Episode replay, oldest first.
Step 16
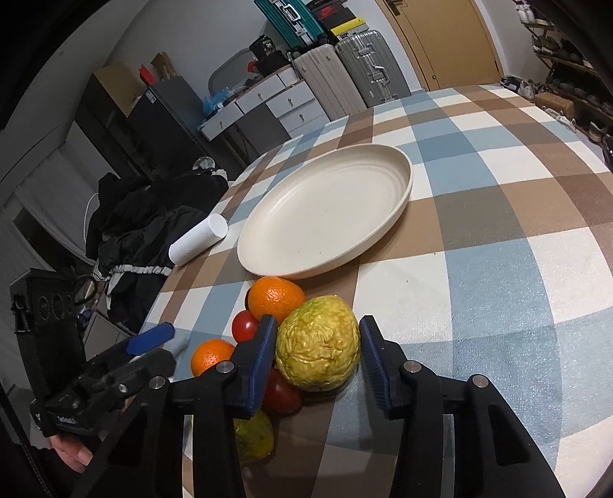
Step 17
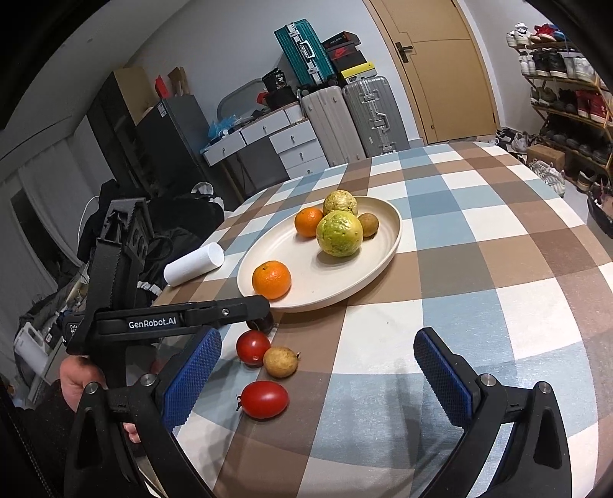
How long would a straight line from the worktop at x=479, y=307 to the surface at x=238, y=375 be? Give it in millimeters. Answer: 218
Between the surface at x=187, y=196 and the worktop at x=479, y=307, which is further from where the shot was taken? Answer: surface at x=187, y=196
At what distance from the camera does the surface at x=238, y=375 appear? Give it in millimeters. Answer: 195
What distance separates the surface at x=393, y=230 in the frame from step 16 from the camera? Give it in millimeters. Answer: 190
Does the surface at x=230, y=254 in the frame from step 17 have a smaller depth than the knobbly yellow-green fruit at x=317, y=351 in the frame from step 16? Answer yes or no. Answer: no
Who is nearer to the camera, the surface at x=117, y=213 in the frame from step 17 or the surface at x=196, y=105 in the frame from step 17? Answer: surface at x=117, y=213 in the frame from step 17
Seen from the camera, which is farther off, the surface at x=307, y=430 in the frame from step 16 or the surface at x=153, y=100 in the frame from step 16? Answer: surface at x=153, y=100 in the frame from step 16
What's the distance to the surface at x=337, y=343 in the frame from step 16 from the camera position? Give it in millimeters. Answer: 106
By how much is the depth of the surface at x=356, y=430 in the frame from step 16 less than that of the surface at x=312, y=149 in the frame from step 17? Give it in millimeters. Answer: 1613
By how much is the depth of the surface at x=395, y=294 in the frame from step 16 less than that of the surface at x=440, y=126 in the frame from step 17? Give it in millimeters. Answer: 1648
